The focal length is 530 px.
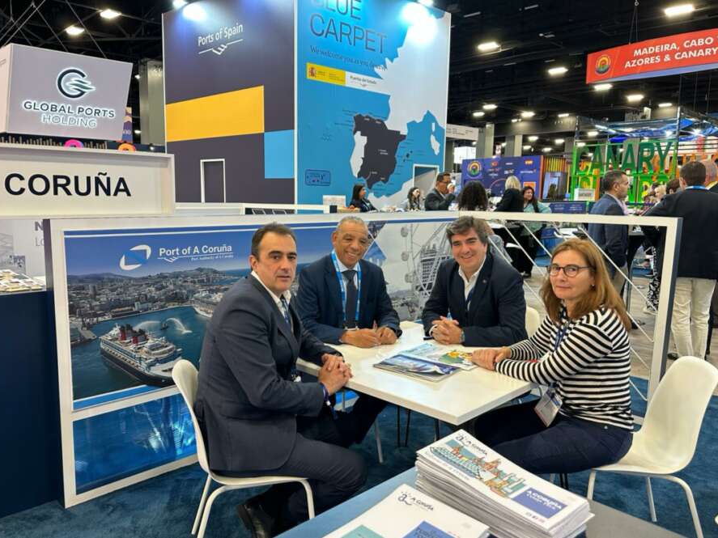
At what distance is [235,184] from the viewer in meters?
7.68

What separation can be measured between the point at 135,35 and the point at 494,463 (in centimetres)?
1251

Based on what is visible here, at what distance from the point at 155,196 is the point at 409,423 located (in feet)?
6.35

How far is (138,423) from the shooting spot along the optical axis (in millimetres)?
2699

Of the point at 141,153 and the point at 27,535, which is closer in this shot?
the point at 27,535

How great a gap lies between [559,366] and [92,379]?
2060mm

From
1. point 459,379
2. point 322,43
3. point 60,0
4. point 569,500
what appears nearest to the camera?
point 569,500

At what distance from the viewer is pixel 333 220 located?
3.33 m

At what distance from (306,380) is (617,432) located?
6.03 ft

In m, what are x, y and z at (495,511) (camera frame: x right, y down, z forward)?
(0.27, 0.48, 1.05)

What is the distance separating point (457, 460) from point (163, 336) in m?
1.95

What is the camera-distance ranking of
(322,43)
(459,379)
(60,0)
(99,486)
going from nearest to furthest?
(459,379) → (99,486) → (322,43) → (60,0)

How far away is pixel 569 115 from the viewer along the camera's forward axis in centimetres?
2152

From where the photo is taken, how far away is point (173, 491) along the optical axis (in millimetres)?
2601

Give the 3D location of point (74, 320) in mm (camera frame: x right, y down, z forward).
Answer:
(-1297, 236, 2394)

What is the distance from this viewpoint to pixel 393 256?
384 centimetres

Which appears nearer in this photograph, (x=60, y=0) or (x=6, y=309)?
(x=6, y=309)

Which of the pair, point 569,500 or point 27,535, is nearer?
point 569,500

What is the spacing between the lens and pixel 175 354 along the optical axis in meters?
2.74

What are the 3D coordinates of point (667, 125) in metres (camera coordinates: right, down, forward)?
(5.59, -2.60, 9.82)

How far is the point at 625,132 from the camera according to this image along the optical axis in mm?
10684

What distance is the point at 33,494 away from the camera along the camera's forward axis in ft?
7.93

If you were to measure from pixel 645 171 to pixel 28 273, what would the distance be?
34.8 feet
